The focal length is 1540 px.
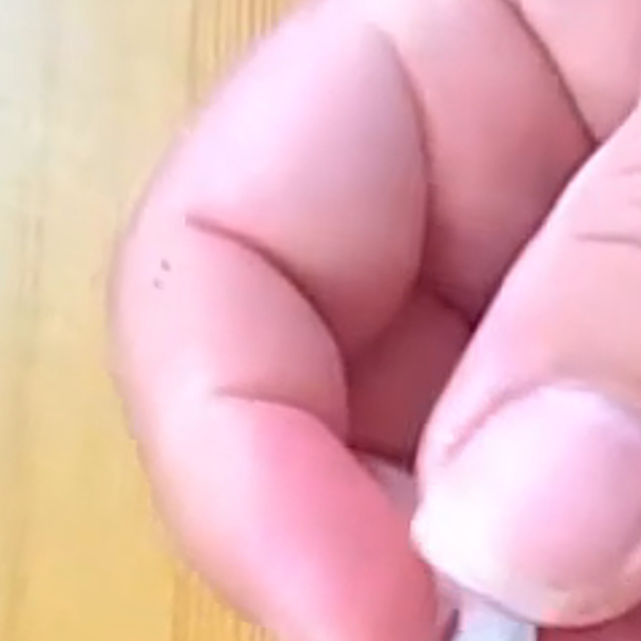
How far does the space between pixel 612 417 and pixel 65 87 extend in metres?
0.135

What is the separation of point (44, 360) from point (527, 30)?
0.333 ft

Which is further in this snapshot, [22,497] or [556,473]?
[22,497]

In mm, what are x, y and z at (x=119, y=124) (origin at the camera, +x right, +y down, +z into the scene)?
(-29, -28, 222)

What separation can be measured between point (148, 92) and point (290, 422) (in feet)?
0.403

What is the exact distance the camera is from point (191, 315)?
0.375 ft

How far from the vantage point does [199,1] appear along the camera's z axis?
22.9 centimetres

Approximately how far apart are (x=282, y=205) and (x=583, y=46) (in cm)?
2.9

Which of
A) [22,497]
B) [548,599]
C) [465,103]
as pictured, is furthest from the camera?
[22,497]

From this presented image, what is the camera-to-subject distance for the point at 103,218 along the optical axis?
217 mm

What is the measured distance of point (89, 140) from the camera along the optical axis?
8.70 inches

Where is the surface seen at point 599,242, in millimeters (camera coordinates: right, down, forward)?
(20, -5, 110)

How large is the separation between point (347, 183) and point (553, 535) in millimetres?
33

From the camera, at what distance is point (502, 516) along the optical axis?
0.344 feet

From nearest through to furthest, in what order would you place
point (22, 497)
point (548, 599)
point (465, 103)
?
1. point (548, 599)
2. point (465, 103)
3. point (22, 497)

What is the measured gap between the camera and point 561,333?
4.28 inches

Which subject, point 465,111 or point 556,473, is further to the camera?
point 465,111

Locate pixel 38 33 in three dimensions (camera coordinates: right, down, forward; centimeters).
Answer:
(-4.0, -4.1, 22.4)

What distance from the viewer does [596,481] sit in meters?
0.105

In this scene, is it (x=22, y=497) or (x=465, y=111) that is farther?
(x=22, y=497)

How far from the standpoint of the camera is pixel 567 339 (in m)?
0.108

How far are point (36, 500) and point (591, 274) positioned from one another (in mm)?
110

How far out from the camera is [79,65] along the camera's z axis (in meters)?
0.224
